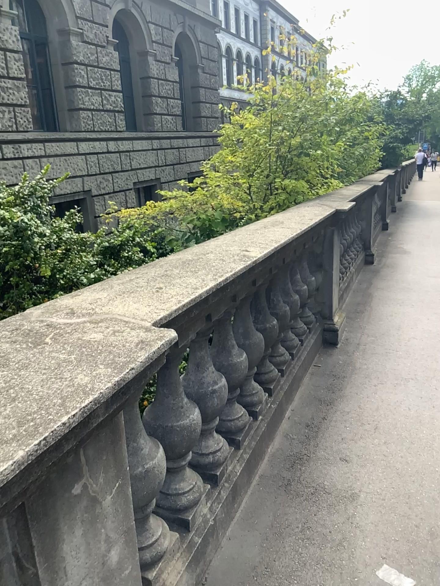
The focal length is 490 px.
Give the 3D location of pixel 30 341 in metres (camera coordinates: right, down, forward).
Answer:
(-0.36, 0.10, 0.92)

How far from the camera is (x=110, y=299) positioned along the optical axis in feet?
3.84

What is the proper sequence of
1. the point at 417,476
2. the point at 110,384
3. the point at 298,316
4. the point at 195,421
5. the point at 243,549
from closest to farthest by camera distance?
the point at 110,384 → the point at 195,421 → the point at 243,549 → the point at 417,476 → the point at 298,316

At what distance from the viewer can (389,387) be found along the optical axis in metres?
3.06

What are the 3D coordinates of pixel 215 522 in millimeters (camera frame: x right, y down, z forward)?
(-13, 861, 1790)

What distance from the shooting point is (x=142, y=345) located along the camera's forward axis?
93cm

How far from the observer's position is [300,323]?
3.26 metres

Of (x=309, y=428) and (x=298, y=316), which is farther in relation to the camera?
(x=298, y=316)

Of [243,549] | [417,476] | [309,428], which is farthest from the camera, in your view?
[309,428]

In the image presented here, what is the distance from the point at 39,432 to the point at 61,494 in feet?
0.92

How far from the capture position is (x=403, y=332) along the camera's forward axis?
161 inches

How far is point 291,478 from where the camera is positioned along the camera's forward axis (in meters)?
2.21

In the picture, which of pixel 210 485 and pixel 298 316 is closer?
pixel 210 485

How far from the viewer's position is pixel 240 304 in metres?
2.19

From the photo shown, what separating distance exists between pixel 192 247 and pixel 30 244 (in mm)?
799

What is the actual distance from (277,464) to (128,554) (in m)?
1.31

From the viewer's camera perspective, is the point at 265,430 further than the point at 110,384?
Yes

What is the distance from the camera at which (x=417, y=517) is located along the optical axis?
1.96 metres

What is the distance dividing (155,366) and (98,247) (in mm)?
2001

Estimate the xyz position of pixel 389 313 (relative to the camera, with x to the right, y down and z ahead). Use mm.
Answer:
(1583, 251, 4547)

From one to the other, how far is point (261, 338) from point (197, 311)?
0.99m

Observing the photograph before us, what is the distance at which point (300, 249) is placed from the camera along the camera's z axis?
313cm

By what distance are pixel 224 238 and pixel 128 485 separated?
48.1 inches
